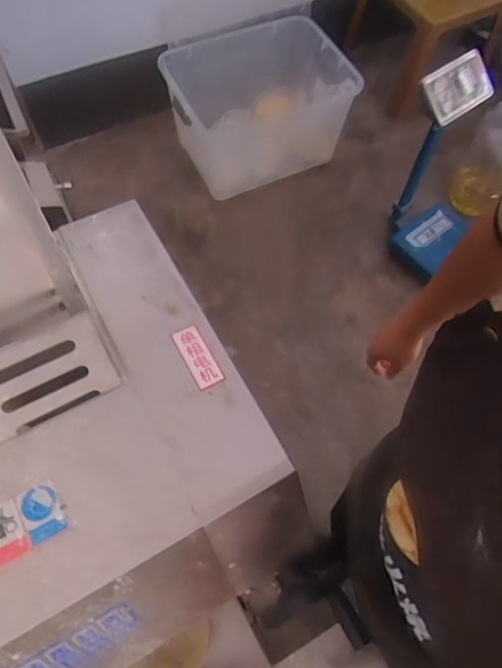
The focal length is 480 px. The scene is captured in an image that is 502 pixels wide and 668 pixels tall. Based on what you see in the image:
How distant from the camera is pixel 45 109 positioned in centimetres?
181.5

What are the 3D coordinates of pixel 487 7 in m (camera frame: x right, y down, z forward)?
(1.019, -1.409, 2.041)

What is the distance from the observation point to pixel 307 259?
6.654ft

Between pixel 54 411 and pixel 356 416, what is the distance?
52.59 inches

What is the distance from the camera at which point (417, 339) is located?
77.9 centimetres

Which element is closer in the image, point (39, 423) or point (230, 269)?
point (39, 423)

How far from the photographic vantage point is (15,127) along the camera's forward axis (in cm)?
104.2

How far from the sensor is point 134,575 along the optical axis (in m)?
0.37

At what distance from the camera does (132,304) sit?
0.47m

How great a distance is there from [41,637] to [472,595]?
30.8cm

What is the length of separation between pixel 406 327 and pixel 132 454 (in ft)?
1.70

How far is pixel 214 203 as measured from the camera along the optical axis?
209.8cm

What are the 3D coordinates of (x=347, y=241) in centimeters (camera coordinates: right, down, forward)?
(40.3, -38.8, 199.1)

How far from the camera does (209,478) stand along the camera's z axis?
40.0cm

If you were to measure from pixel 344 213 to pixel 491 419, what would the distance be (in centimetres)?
182.3

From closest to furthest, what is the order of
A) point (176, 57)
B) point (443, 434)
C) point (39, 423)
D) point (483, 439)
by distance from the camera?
point (483, 439) → point (443, 434) → point (39, 423) → point (176, 57)

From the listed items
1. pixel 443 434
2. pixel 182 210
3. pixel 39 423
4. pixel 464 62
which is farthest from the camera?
pixel 182 210

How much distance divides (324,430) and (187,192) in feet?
3.99

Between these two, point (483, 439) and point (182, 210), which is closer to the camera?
point (483, 439)

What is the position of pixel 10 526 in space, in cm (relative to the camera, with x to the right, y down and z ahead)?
(-19.0, 15.2, 37.6)

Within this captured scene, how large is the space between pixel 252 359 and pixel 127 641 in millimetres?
1296

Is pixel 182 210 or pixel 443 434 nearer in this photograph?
pixel 443 434

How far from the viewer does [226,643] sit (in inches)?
30.55
